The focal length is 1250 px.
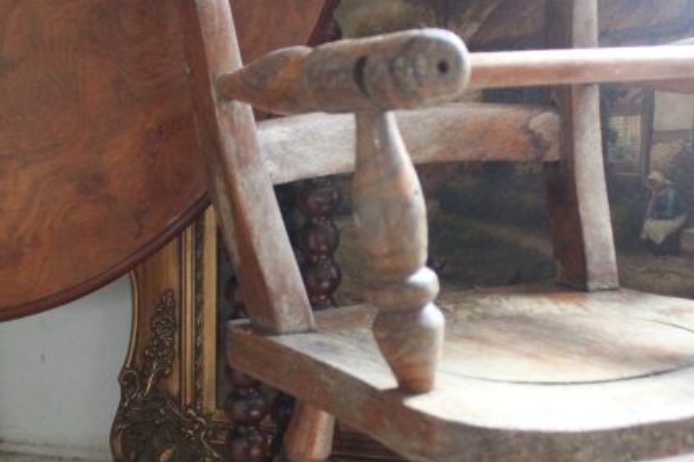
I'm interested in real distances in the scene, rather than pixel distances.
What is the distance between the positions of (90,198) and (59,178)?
4 cm

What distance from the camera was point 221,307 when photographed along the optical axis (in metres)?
1.89

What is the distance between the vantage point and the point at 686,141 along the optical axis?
1.78 metres

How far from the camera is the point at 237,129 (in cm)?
122

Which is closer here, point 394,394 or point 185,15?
point 394,394

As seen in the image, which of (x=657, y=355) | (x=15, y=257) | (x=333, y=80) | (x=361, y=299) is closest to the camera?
(x=333, y=80)

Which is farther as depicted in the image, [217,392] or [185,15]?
[217,392]

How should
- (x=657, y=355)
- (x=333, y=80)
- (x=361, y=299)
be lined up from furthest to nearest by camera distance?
(x=361, y=299) → (x=657, y=355) → (x=333, y=80)

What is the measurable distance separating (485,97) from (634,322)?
0.64 m

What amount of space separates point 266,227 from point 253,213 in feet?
0.07

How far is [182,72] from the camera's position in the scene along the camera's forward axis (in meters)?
1.44

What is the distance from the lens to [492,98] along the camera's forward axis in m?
1.84

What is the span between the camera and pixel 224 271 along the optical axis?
1.88m

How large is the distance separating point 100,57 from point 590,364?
2.12ft

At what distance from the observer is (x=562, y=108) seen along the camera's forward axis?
1.47 m

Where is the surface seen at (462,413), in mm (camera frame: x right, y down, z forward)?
(86, 137, 944)

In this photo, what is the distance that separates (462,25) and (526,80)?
83 centimetres

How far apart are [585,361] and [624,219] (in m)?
0.71

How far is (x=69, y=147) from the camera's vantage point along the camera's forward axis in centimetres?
139

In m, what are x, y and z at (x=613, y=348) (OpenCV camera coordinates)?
(0.24, 0.11, 1.18)

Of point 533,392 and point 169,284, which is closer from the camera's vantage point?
point 533,392

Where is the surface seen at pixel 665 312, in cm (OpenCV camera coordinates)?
(33, 9, 133)

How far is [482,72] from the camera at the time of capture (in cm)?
95
